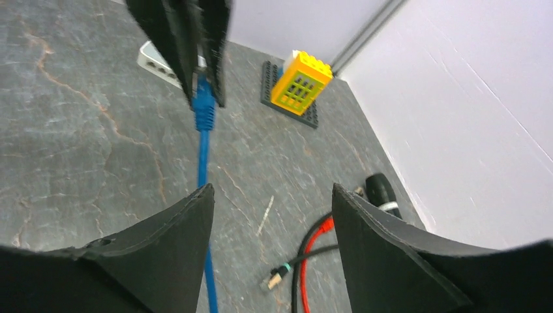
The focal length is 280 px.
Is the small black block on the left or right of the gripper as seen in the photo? That's right.
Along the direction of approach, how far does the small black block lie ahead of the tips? 32.4 cm forward.
